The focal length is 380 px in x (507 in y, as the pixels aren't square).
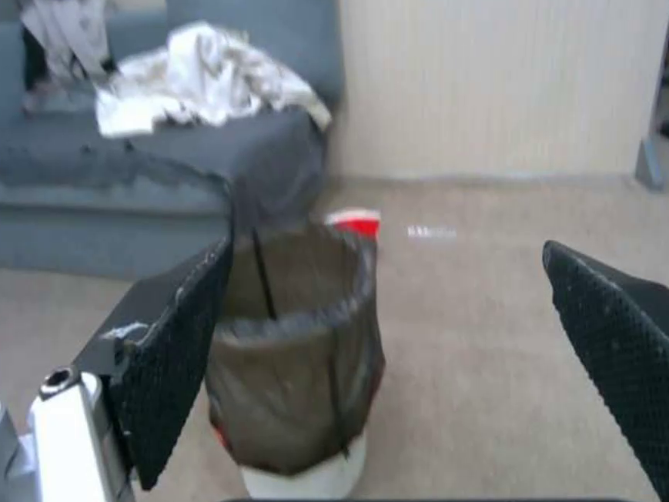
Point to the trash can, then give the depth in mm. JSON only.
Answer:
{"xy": [296, 356], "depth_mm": 400}

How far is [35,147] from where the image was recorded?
1036 millimetres

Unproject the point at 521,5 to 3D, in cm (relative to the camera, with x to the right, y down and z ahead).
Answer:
(63.6, -62.7, 125.7)

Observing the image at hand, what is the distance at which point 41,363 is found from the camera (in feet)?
2.747

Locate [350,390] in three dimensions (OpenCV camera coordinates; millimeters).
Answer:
(21, 130, 466)

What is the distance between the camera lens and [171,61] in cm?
117.0

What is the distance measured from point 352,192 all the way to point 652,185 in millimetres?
1023

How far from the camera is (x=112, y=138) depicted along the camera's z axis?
3.371ft

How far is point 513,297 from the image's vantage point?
860 millimetres

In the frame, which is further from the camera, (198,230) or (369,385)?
(198,230)

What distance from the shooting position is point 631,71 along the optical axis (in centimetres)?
123.7

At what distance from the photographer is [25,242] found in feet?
3.804

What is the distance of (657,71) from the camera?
121.9cm

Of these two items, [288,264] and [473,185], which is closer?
[288,264]

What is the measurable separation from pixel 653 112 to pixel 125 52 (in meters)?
1.963

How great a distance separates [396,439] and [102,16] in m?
1.636

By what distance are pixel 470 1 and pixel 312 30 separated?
55.2 cm

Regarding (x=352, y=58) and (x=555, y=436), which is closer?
(x=555, y=436)
